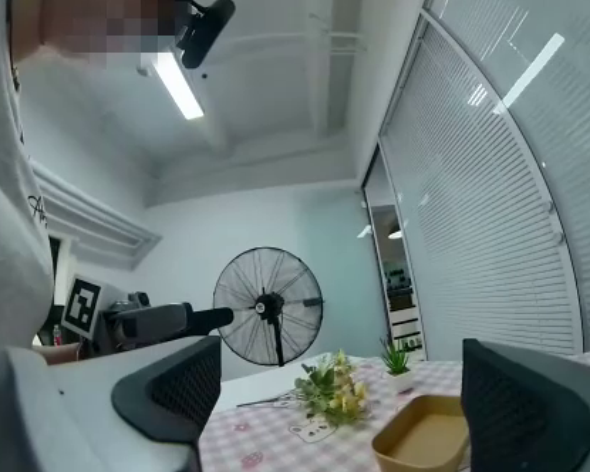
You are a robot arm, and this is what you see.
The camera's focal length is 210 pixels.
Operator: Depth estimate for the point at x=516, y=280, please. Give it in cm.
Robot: approx. 51.0 centimeters
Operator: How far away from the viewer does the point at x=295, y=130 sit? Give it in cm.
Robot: approx. 302.1 centimeters
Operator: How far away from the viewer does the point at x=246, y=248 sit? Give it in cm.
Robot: approx. 253.4 centimeters
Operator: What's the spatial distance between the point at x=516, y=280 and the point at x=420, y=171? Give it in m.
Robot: approx. 0.859 meters
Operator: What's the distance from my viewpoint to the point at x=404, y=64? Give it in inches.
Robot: approx. 41.1 inches
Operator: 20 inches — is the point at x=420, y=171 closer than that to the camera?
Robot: no
